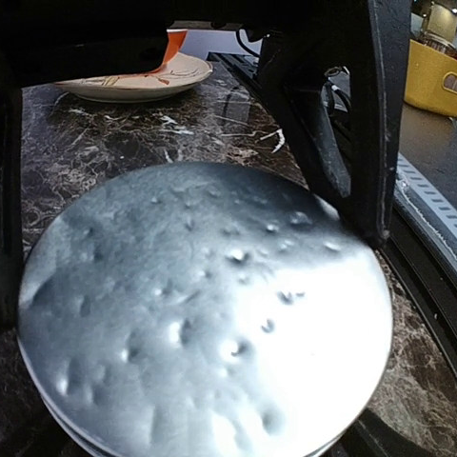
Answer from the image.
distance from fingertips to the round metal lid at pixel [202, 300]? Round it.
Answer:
Approx. 2 inches
